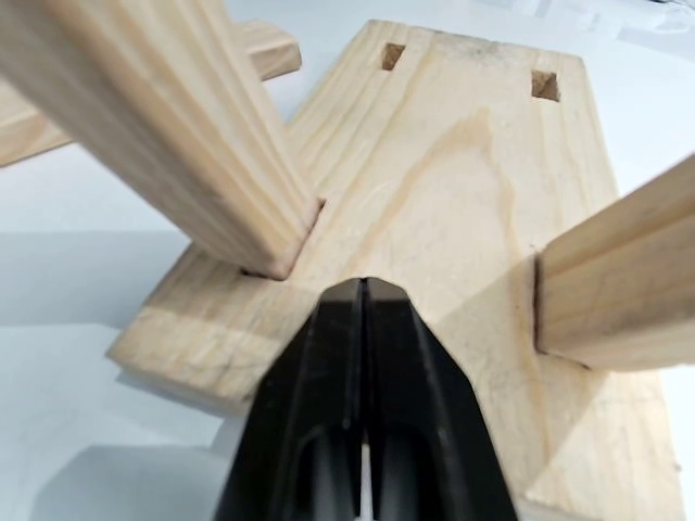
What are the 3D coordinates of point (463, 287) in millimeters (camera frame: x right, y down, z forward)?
(35, 3, 103)

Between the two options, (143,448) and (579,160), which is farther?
(579,160)

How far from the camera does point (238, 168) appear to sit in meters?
0.073

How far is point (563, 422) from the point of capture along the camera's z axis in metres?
0.083

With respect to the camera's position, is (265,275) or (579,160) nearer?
(265,275)

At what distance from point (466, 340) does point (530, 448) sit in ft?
0.096

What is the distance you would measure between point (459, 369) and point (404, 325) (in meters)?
0.015

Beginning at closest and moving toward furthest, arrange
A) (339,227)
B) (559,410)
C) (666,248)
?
1. (666,248)
2. (559,410)
3. (339,227)

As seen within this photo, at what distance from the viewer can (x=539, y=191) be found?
12.5 cm

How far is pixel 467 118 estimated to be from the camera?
0.481ft

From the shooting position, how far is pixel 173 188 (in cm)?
7.0

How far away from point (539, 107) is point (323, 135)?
102 mm

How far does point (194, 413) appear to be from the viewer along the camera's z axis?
10.4cm

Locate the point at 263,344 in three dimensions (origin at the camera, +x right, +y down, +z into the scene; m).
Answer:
(-0.024, 0.019, 0.090)

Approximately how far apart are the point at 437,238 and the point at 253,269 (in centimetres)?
6.1

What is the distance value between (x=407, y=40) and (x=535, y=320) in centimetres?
17.0

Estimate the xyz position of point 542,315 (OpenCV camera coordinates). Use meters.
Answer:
(0.055, 0.011, 0.096)

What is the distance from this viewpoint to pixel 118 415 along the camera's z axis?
10.2 cm

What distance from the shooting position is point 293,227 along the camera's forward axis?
10.0 centimetres

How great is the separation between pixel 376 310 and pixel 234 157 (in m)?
0.046

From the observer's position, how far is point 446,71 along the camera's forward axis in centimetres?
16.8

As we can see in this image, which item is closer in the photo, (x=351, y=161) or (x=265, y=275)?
(x=265, y=275)

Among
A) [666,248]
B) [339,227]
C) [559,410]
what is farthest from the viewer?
[339,227]
